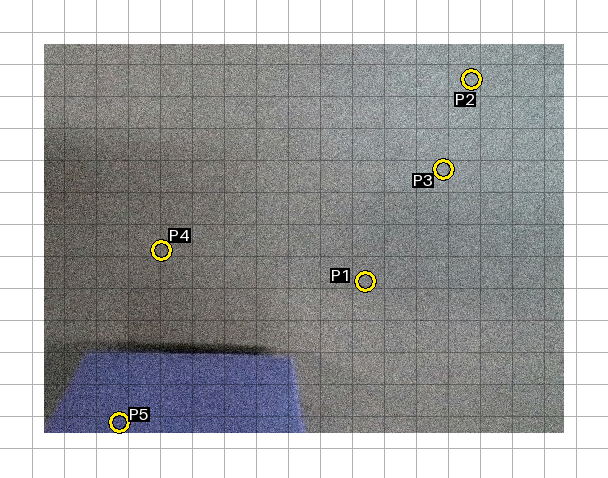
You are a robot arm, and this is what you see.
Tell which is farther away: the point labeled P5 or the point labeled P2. the point labeled P2
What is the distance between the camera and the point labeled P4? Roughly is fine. 18 cm
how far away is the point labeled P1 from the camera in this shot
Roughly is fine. 18 cm
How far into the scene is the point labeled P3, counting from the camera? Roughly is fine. 18 cm
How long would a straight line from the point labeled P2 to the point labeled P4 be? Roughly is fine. 10 cm
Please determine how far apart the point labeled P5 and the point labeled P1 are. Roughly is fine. 9 cm
